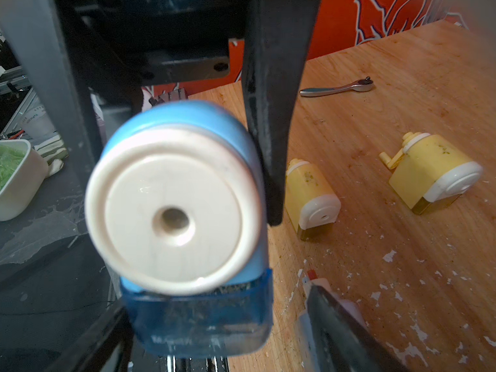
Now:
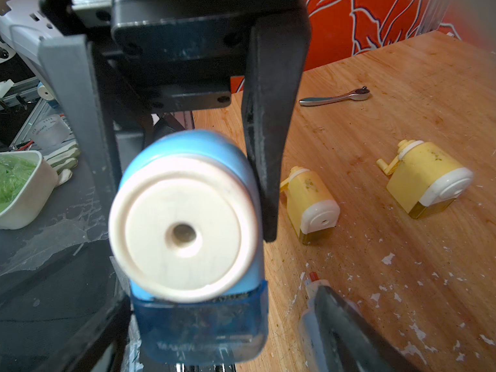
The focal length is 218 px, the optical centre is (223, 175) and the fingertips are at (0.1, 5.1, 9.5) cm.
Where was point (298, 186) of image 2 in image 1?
[297, 179]
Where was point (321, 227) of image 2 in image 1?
[320, 223]
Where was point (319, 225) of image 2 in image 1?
[318, 220]
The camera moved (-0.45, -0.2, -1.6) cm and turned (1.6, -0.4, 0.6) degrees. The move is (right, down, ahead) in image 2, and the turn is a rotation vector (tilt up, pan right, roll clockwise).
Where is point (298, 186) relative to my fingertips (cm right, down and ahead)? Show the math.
Same point in image 1: (297, 179)
Lens distortion: small
With the camera's turn undone = (297, 179) rotated by (-1.6, 0.4, -0.6) degrees = (299, 184)
Disparity in y = 184 - 186 = -2 px, too small to triangulate
Depth ≈ 29.8 cm
Right of the camera ≈ 10.3 cm
Down from the camera ≈ 1.3 cm
From the fingertips = (right, down, depth) - fingertips = (10.3, 1.3, 29.8) - (0.1, 5.1, 9.5) = (10.2, -3.8, 20.3) cm
Would closing now pinch that exact spot? no
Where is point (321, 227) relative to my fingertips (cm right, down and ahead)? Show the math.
Same point in image 1: (320, 223)
Lens distortion: small
With the camera's turn undone = (320, 223) rotated by (-1.6, 0.4, -0.6) degrees = (323, 229)
Disparity in x = 323 - 321 = 2 px, too small to triangulate
Depth ≈ 29.0 cm
Right of the camera ≈ 13.1 cm
Down from the camera ≈ 6.5 cm
From the fingertips = (right, down, depth) - fingertips = (13.1, 6.5, 29.0) - (0.1, 5.1, 9.5) = (13.0, 1.4, 19.5) cm
Would closing now pinch that exact spot? no
